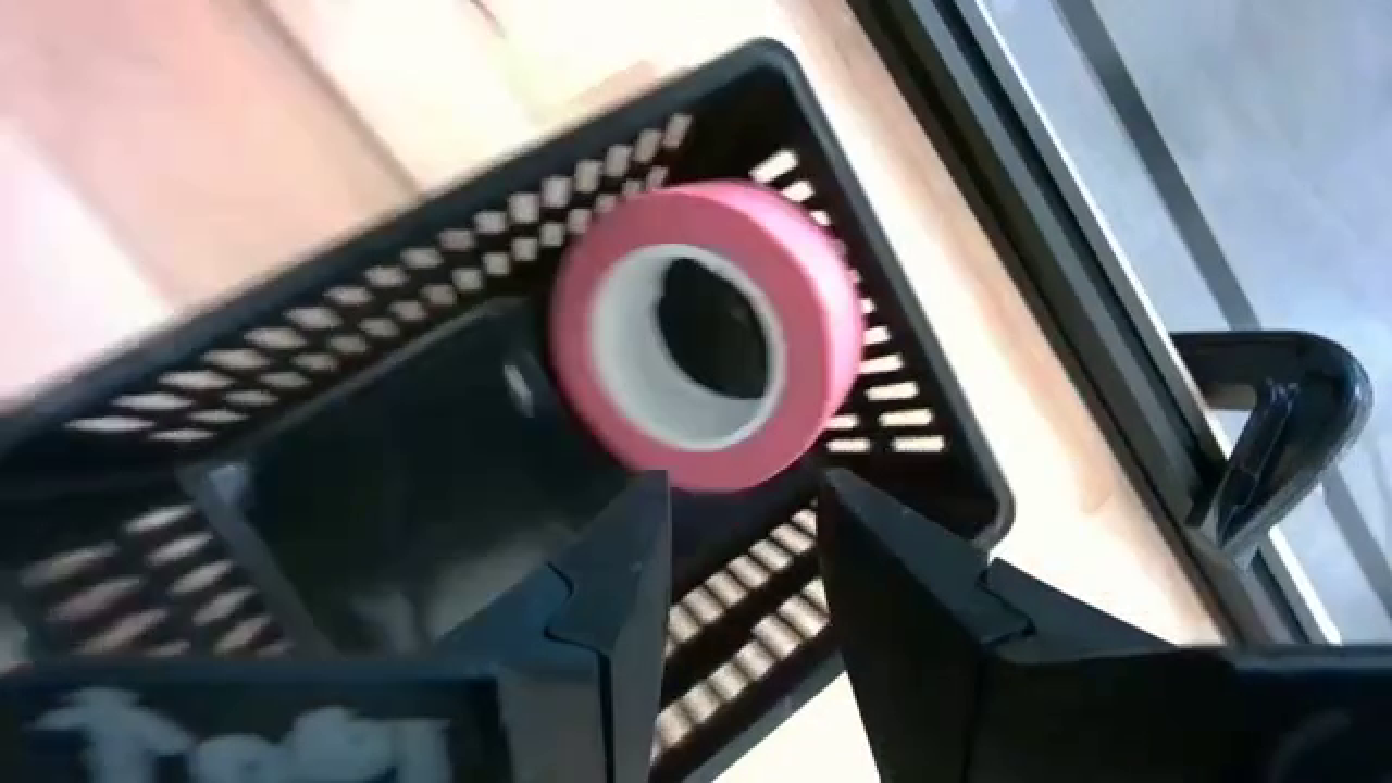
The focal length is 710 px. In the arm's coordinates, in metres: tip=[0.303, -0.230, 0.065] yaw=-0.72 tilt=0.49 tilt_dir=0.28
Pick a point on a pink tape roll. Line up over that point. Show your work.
Pink tape roll: pixel (723, 442)
Going straight down, the gripper lands at: (691, 485)
Error right in the picture ≈ 0.005 m
Error up in the picture ≈ 0.008 m
Picture right, in the arm's axes = (cos(yaw), sin(yaw)) = (cos(-0.72), sin(-0.72)) = (0.752, -0.659)
Picture up, in the arm's axes = (-sin(yaw), cos(yaw)) = (0.659, 0.752)
Move = error right · picture right + error up · picture up = 0.005 · (0.752, -0.659) + 0.008 · (0.659, 0.752) = (0.009, 0.003) m
New position = tip + move = (0.303, -0.230) + (0.009, 0.003) = (0.312, -0.227) m
Distance to move = √(0.009² + 0.003²) = 0.009 m
Already lined up (within 0.02 m)? 0.009 < 0.02, so yes
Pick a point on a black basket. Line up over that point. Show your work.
Black basket: pixel (340, 416)
Going straight down, the gripper lands at: (691, 485)
Error right in the picture ≈ -0.073 m
Error up in the picture ≈ 0.013 m
Picture right, in the arm's axes = (cos(yaw), sin(yaw)) = (cos(-0.72), sin(-0.72)) = (0.752, -0.659)
Picture up, in the arm's axes = (-sin(yaw), cos(yaw)) = (0.659, 0.752)
Move = error right · picture right + error up · picture up = -0.073 · (0.752, -0.659) + 0.013 · (0.659, 0.752) = (-0.046, 0.058) m
New position = tip + move = (0.303, -0.230) + (-0.046, 0.058) = (0.257, -0.172) m
Distance to move = √((-0.046)² + 0.058²) = 0.074 m
Already lined up (within 0.02 m)? 0.074 ≥ 0.02, so no
